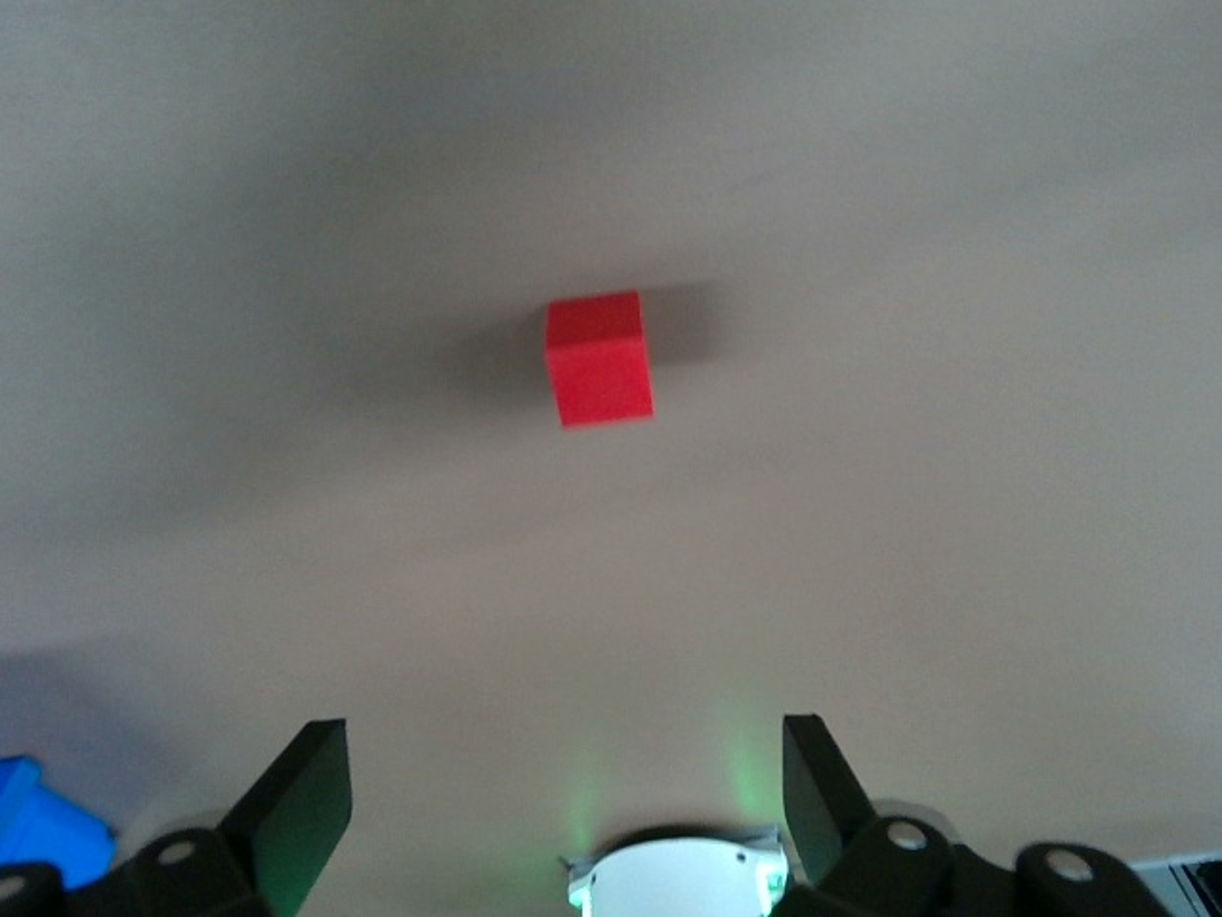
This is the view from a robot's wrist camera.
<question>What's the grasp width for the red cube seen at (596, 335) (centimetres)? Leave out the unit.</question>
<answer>3.5</answer>
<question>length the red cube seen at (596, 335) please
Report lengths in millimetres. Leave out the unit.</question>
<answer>49</answer>
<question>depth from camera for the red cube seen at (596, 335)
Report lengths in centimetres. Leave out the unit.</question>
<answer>26.5</answer>
